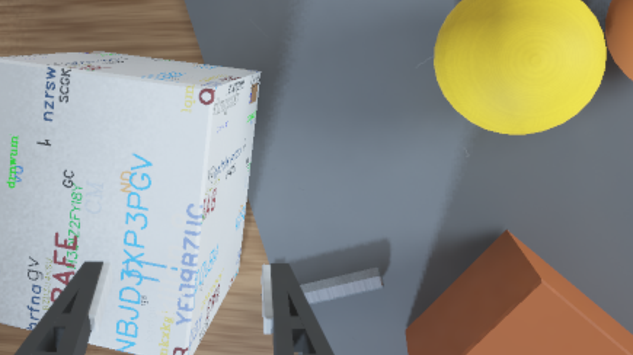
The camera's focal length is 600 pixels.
With the gripper as reference, the ball at column 520, row 56 sits to the right.
To line the gripper up with the hex key, it needs to move 4.5 centimetres to the right.
Along the gripper's pointing direction, the box at column 115, row 191 lies ahead of the fingertips by 2.6 centimetres.
For the fingertips to be even with the hex key, the arm must advance 5.3 centimetres.
The separation between the fingertips and the spot at column 473, row 53 measures 8.9 centimetres.
